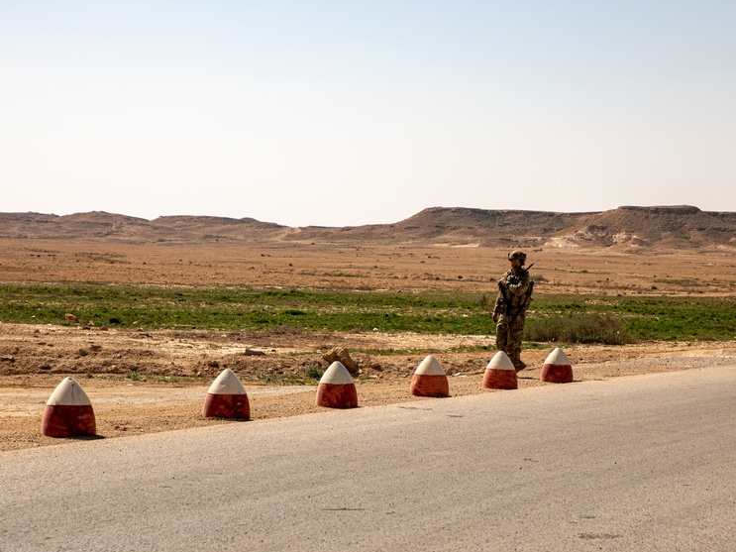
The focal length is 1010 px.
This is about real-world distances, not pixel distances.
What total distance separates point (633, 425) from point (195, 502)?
5870mm

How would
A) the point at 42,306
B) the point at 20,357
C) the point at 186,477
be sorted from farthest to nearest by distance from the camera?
the point at 42,306 > the point at 20,357 > the point at 186,477

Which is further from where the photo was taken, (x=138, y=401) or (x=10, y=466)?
(x=138, y=401)

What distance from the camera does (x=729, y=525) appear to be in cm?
684

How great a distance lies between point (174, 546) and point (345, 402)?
262 inches

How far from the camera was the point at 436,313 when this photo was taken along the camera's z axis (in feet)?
124

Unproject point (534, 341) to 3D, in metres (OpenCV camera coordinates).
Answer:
(4.57, 1.79, 27.93)

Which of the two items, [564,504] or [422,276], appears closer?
[564,504]

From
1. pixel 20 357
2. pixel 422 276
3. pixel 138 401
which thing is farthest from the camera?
pixel 422 276

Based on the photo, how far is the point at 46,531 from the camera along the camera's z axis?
6.16 meters

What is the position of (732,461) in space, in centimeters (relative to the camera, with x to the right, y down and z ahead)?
(326, 166, 915)

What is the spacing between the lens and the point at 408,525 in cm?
655

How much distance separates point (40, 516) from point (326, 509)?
187 centimetres

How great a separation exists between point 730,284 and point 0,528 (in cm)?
7189

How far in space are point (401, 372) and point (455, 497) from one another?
12.5 metres

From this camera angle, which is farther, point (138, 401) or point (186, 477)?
point (138, 401)

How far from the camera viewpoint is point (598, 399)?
1363 cm

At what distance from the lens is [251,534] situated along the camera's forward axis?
20.4ft

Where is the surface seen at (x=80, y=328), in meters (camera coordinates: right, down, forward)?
(-7.74, 1.42, 27.22)

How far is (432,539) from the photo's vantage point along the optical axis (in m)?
6.25

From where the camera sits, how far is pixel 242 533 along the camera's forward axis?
624 centimetres

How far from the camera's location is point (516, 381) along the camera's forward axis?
15409 mm

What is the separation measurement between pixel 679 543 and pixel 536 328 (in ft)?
73.0
